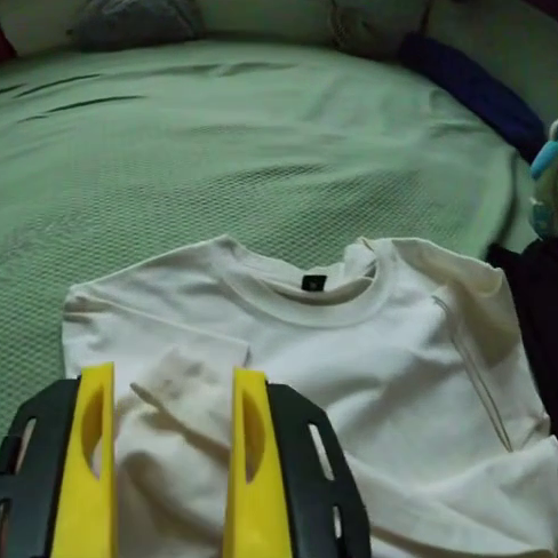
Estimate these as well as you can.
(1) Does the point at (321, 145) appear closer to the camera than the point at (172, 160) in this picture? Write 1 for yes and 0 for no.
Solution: 0
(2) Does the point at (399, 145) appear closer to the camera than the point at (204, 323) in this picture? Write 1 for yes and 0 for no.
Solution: 0
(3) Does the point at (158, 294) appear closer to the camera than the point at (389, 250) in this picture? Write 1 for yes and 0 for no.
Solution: 1
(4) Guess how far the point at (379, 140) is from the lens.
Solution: 0.586 m
